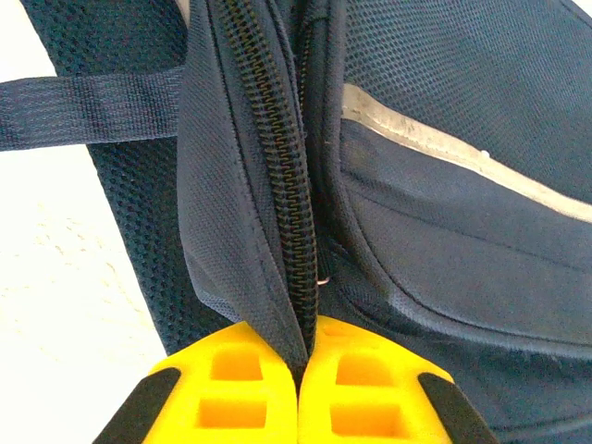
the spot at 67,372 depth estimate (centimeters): 14.9
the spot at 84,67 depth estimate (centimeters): 12.9
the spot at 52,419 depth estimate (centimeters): 14.6
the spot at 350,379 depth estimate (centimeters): 7.2
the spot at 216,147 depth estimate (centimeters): 8.1
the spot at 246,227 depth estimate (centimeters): 7.7
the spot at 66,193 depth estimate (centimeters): 15.3
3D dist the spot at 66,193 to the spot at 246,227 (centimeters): 11.6
